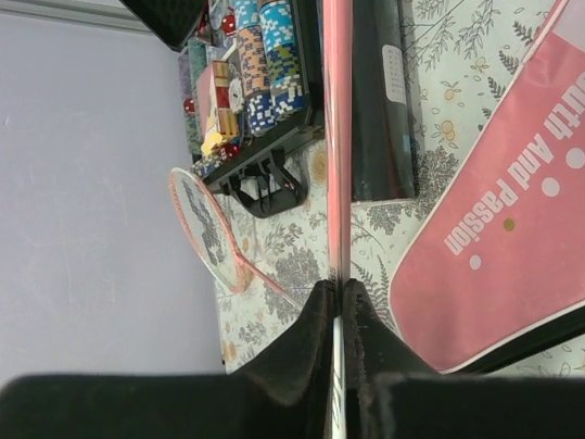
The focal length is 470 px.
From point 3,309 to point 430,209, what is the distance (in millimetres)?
699

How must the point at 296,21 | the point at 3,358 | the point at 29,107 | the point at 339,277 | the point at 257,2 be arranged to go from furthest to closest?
1. the point at 29,107
2. the point at 3,358
3. the point at 257,2
4. the point at 296,21
5. the point at 339,277

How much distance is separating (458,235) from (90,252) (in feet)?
2.259

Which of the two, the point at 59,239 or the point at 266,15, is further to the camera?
the point at 59,239

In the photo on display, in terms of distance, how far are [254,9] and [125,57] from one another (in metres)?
0.505

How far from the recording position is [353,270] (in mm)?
477

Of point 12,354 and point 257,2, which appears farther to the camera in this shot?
point 12,354

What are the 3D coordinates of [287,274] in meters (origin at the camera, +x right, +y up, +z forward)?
(-0.005, -0.069, 0.593)

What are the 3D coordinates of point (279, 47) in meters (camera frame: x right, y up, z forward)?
(-0.011, 0.158, 0.438)

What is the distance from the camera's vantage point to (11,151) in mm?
801

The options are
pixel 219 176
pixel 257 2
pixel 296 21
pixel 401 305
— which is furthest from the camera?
pixel 219 176

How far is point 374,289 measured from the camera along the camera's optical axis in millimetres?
442

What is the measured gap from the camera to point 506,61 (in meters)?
0.302

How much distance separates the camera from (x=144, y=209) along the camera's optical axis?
35.06 inches

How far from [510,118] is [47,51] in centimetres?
81.5

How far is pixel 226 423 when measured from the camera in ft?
0.106

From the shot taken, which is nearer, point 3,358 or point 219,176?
point 219,176

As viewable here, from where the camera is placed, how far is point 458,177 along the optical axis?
0.322m

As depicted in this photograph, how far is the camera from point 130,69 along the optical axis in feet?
2.983

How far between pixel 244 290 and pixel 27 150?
430mm

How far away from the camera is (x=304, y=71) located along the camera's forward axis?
426 millimetres

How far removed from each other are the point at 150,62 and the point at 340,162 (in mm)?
893

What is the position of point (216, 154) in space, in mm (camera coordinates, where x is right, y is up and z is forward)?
(-94, 81, 611)
